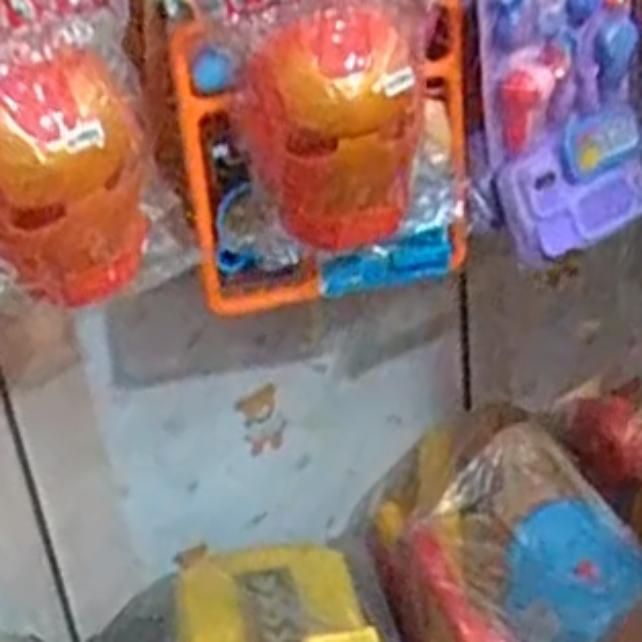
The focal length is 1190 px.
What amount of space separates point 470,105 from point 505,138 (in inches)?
1.84

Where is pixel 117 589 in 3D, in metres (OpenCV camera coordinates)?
(-0.275, 0.364, 1.611)

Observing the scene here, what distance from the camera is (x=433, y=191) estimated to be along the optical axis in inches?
43.52

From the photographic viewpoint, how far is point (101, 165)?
923 mm

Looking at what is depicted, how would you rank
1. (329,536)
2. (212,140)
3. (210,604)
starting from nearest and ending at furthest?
(212,140) < (210,604) < (329,536)

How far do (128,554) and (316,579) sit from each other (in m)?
0.30

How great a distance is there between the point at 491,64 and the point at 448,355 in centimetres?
63.2

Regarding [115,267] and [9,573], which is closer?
[115,267]

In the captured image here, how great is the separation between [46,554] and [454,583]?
0.53 m

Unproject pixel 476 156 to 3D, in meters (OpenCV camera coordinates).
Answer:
(0.148, -0.156, 1.131)

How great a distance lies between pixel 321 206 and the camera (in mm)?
1059

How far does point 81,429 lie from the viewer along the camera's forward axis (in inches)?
58.11

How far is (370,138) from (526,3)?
0.673 ft

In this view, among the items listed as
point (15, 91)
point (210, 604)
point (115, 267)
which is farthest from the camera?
point (210, 604)

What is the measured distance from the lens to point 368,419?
65.07 inches

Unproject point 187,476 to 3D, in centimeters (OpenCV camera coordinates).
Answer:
(-17.7, 20.6, 157.3)

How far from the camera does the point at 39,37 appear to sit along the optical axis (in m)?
0.89

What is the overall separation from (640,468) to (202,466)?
621 millimetres

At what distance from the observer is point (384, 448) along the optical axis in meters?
1.68

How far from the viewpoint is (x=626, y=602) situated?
1418mm

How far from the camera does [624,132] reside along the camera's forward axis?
3.908ft

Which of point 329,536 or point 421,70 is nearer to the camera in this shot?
point 421,70

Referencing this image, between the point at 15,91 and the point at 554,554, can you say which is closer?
the point at 15,91
